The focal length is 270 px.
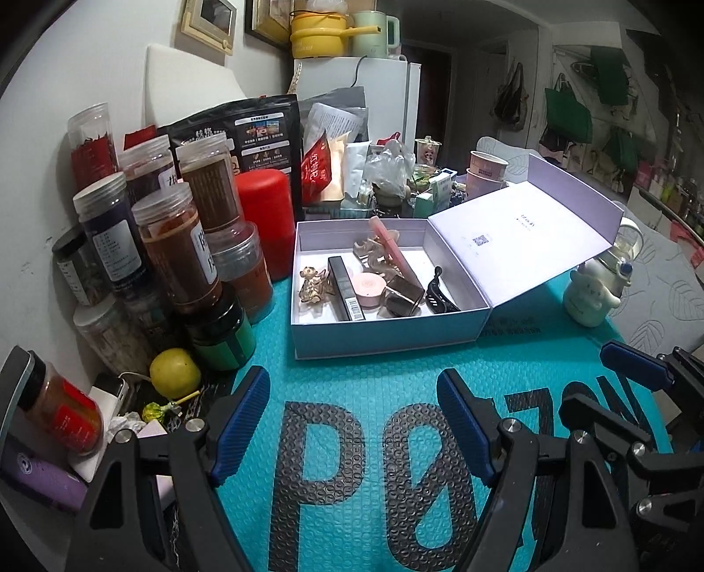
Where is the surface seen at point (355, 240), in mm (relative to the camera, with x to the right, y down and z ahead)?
(9, -97, 448)

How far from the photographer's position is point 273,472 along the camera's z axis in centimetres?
19.5

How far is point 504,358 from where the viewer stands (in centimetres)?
29.2

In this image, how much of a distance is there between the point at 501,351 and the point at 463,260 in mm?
132

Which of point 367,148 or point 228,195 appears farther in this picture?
point 367,148

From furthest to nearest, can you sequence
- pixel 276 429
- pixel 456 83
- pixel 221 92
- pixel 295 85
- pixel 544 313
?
pixel 456 83, pixel 295 85, pixel 221 92, pixel 544 313, pixel 276 429

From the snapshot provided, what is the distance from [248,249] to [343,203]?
0.944 ft

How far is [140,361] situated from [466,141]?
3581 mm

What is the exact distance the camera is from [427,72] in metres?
2.62

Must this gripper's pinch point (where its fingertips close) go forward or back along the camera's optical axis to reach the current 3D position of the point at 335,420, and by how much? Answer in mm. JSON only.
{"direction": "forward", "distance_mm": 110}

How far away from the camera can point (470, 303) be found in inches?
12.63

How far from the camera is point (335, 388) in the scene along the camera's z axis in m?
0.27

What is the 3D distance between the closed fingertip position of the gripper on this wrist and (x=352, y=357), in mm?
170

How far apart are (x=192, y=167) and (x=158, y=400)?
25.8 cm

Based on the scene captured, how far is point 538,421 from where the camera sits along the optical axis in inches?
8.82

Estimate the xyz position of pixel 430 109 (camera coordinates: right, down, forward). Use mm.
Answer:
(1137, -2650, 3003)

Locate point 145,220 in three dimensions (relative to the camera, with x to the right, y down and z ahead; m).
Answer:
(-0.168, -0.064, 0.168)

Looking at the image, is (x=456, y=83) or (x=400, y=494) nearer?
(x=400, y=494)

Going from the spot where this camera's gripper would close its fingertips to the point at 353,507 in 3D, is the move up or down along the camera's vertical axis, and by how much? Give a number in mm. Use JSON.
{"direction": "down", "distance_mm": 140}

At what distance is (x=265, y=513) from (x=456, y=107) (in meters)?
4.02

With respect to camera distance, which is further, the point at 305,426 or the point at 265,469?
the point at 305,426

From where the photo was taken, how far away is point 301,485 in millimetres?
188

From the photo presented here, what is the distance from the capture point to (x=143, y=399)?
0.766ft

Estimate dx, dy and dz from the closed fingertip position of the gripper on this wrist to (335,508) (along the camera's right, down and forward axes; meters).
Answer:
(-0.012, 0.140, 0.043)

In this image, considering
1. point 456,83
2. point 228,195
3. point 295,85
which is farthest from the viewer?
point 456,83

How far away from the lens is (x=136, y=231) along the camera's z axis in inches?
7.51

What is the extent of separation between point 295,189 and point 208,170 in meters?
0.25
